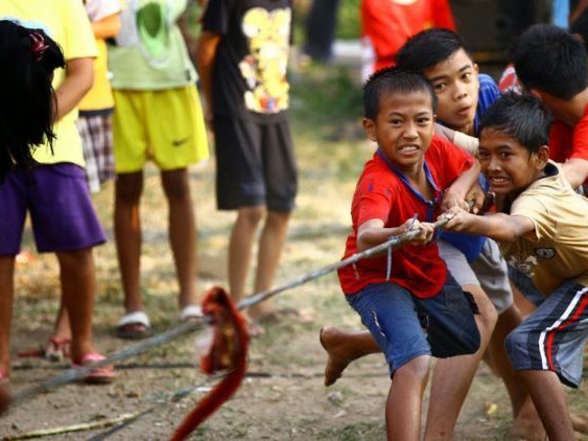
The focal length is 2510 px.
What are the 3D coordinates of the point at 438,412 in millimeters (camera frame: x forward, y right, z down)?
(8516, 489, 650)

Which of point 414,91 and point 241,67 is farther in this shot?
point 241,67

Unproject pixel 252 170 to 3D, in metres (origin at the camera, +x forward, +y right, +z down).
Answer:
(12.40, -0.21, -0.24)

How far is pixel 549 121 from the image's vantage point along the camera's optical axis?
847 centimetres

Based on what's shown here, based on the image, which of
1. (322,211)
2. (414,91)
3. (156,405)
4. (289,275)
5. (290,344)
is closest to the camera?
(414,91)

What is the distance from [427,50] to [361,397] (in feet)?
6.35

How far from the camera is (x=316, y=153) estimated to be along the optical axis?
20.8 m

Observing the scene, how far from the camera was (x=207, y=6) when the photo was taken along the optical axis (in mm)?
12279

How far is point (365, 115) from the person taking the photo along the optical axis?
862cm

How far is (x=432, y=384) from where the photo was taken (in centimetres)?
871

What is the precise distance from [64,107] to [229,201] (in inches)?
101

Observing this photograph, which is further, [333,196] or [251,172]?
[333,196]

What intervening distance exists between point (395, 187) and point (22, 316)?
198 inches

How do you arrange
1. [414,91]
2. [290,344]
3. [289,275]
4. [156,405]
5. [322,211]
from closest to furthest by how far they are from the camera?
[414,91], [156,405], [290,344], [289,275], [322,211]

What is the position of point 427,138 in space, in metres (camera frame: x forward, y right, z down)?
(8.26, 0.44, -0.27)

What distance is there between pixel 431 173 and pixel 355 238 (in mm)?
387

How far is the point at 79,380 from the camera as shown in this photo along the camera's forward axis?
429 inches

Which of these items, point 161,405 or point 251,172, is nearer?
point 161,405

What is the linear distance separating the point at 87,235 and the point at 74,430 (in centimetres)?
105

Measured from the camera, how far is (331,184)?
1888cm

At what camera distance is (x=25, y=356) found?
1156cm

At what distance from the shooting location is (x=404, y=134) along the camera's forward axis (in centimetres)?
817

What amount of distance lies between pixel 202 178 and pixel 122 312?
6.32 m
